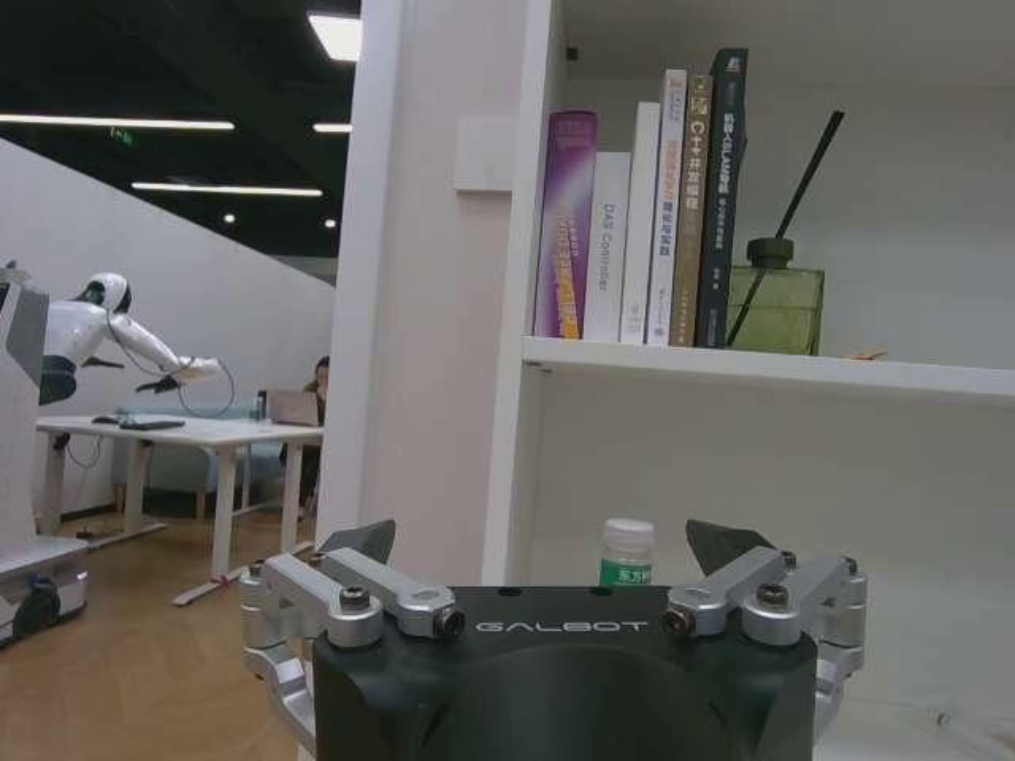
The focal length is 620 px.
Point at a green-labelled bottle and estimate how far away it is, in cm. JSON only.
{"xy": [627, 552], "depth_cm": 48.8}
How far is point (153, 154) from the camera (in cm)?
627.9
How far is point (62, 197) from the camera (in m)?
3.513
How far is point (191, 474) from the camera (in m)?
3.967
